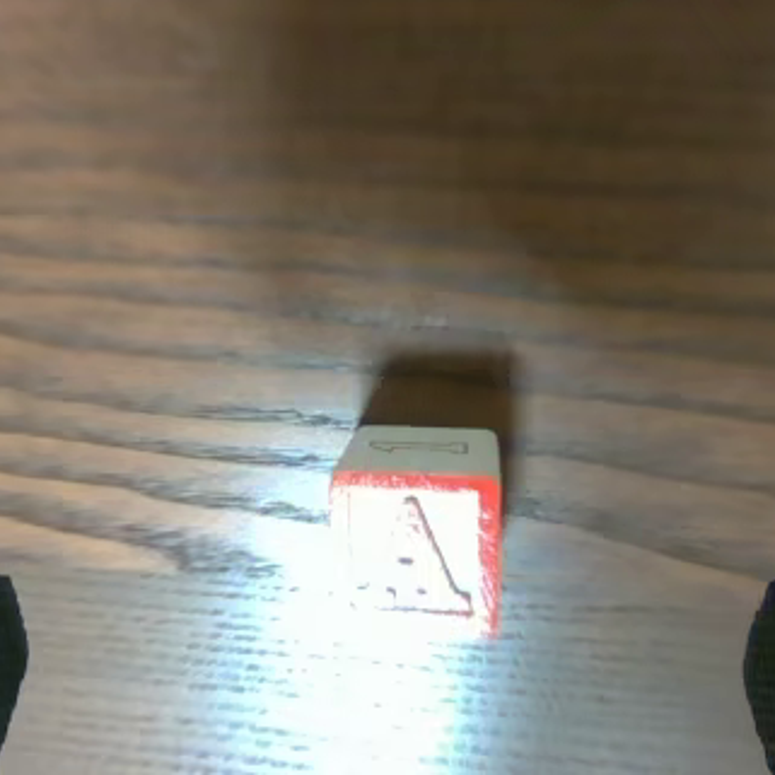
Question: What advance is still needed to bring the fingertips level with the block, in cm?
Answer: 3.9

